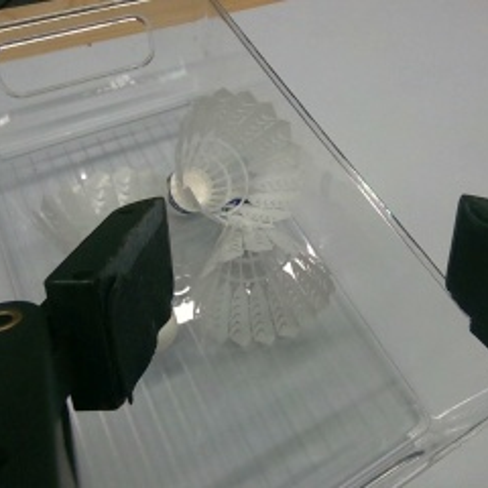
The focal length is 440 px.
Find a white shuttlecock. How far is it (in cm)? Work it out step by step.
Pixel: (234, 181)
Edge pixels: (225, 223), (254, 98)
Size in the image = √((254 − 225)² + (223 − 98)²) = 128 px
True size ≈ 6.0 cm
Distance from the camera = focal length × true size ÷ size in the image = 440 × 6.0 ÷ 128 = 20.6 cm
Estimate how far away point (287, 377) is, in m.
0.215
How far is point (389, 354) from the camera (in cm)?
22.7
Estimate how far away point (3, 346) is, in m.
0.066
